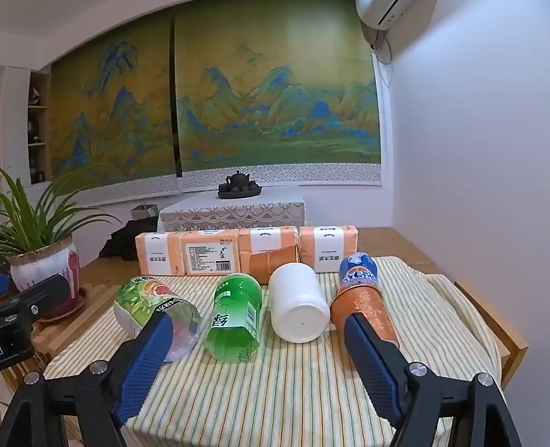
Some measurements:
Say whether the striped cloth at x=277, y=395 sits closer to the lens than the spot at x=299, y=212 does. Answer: yes
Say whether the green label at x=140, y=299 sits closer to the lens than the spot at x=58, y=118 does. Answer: yes
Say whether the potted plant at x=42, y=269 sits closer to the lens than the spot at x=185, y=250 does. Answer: yes
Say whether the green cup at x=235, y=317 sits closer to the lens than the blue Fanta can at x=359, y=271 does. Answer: yes
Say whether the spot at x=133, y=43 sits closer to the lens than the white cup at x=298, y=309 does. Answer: no
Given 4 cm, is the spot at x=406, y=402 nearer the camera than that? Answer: no
